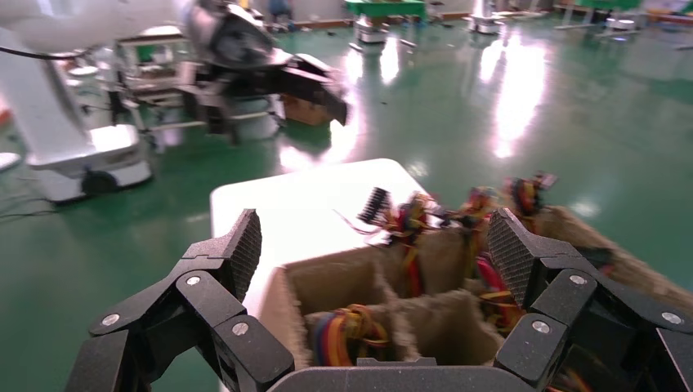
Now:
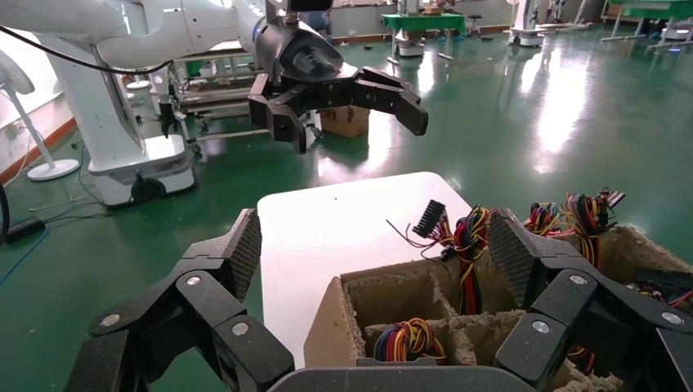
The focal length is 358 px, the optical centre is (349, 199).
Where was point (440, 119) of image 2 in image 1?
[403, 106]
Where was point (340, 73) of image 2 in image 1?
[270, 60]
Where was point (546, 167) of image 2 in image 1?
[504, 151]
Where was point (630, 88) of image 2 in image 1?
[580, 75]
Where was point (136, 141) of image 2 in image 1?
[81, 132]
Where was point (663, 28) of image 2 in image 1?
[609, 18]
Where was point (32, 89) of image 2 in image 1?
out of view
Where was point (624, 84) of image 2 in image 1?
[575, 71]
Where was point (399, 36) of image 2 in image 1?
[361, 22]
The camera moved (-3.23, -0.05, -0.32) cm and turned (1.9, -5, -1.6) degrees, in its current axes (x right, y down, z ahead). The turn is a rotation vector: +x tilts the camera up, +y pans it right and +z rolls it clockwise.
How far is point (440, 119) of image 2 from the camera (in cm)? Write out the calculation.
Same point in image 1: (403, 106)
Lens distortion: small
Corrected for the turn = (403, 106) rotated by (-1.9, 5, 1.6) degrees = (437, 119)
Parallax in x = 437 − 440 = -3 px, too small to triangulate
Estimated depth ≈ 363.6 cm
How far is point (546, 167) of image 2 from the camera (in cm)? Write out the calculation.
Same point in image 1: (504, 151)
Lens distortion: small
Corrected for the turn = (504, 151) rotated by (-1.9, 5, 1.6) degrees = (543, 166)
Parallax in x = 543 − 546 = -3 px, too small to triangulate
Estimated depth ≈ 275.2 cm
